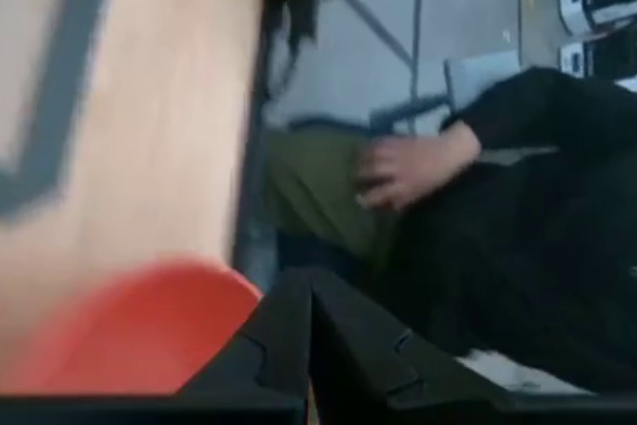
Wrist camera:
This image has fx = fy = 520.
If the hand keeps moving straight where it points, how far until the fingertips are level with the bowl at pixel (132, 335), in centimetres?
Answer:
14.0 cm.
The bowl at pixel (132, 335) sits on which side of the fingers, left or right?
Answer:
Left.
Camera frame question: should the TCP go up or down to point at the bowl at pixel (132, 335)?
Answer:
Down.
